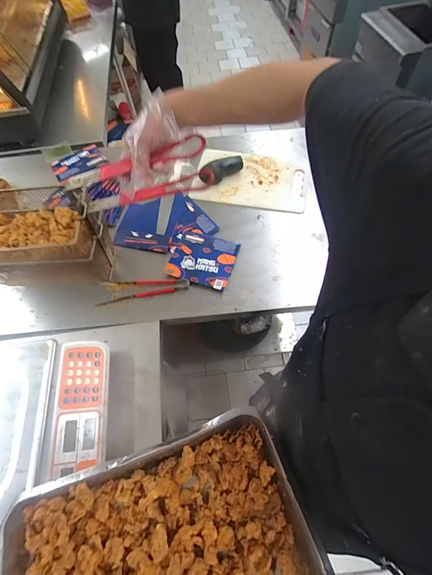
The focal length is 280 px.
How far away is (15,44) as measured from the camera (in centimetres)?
130.2

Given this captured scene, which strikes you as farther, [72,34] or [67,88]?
[67,88]

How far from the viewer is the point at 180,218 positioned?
2.746 ft

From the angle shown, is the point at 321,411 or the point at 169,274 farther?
the point at 169,274

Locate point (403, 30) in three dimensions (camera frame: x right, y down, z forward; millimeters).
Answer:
(803, -1104, 1218)

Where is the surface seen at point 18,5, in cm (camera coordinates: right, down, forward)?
(-84.0, -119.8, 120.5)

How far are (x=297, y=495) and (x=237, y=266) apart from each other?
1.732 feet

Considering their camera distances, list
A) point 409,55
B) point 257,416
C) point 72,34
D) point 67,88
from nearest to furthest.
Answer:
point 257,416 → point 409,55 → point 72,34 → point 67,88

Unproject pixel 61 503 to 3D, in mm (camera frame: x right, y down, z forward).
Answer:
(-211, 295, 386)

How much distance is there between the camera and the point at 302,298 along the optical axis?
0.726 metres

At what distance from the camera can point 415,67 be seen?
3.734 feet

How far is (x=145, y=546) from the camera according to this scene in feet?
1.187

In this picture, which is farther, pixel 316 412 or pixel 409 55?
pixel 409 55

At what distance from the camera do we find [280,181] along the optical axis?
0.906m

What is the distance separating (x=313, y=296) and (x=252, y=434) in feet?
1.384

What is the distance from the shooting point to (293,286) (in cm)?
74.4

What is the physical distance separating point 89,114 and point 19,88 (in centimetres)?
38.2

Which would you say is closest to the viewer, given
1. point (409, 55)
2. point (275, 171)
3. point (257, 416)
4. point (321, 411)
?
point (321, 411)

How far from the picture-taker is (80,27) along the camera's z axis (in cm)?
147.9

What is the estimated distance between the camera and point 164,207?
82.2 centimetres

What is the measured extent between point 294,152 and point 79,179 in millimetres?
727

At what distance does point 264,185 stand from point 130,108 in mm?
1679

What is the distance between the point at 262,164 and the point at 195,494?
35.62 inches
